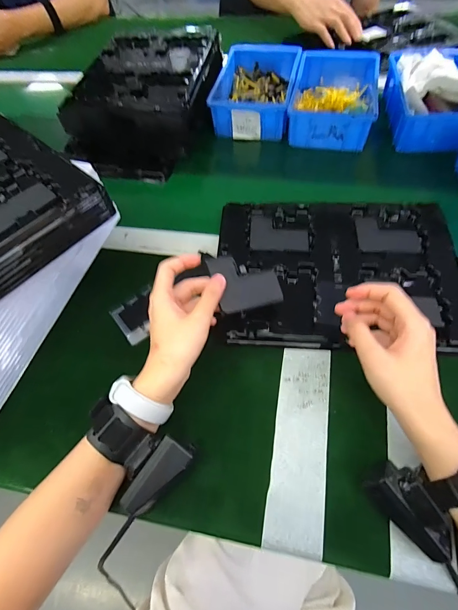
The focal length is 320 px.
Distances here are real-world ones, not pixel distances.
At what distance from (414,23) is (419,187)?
534mm

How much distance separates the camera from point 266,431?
1.071ft

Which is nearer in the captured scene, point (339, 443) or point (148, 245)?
point (339, 443)

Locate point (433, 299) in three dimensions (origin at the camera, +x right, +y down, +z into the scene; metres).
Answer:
(0.238, -0.006, 0.375)

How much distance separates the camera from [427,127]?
493 mm

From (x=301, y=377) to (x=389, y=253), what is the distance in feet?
0.640

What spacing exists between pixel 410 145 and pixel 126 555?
1.108 m

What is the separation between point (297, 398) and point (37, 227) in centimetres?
31.9

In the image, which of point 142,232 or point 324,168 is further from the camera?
point 324,168

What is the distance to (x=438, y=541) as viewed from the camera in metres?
0.250

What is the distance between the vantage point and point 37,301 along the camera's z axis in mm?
383

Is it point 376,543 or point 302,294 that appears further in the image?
point 302,294

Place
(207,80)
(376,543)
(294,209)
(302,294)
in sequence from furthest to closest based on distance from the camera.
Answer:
(207,80), (294,209), (302,294), (376,543)

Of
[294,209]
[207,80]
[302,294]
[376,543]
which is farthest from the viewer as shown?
[207,80]

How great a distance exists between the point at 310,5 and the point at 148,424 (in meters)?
0.889

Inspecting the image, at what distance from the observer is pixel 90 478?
27.5 centimetres

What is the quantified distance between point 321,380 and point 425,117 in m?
0.437

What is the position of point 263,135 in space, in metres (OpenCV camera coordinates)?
(0.061, -0.302, 0.575)

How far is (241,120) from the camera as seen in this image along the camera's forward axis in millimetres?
559

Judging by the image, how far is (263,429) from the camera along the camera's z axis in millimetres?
327

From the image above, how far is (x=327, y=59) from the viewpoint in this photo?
1.997 ft

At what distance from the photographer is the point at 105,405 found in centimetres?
28.9

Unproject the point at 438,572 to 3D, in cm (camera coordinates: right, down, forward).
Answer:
(17.2, 21.9, 26.5)
